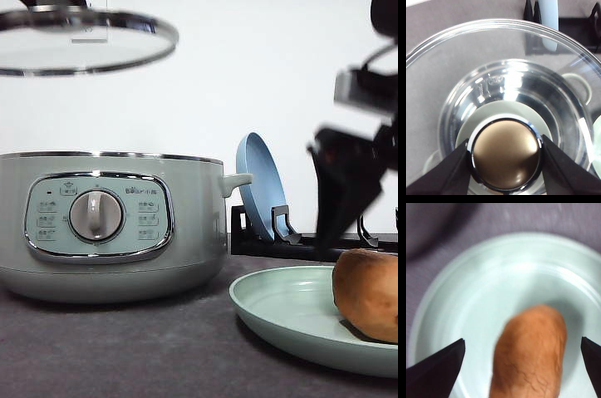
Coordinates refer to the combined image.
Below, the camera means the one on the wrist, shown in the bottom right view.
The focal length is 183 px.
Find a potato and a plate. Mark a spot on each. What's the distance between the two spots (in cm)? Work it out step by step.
Potato: pixel (530, 353), depth ≈ 11.3 cm
Plate: pixel (471, 301), depth ≈ 18.0 cm
Gap in the image plane ≈ 6.4 cm
Depth gap = 18.0 - 11.3 = 6.7 cm
Straight-line distance = √(gap in the image plane² + depth gap²) = √(6.4² + 6.7²) = 9.3 cm
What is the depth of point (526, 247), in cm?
16.4
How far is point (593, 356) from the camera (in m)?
0.11
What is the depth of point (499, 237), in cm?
19.2
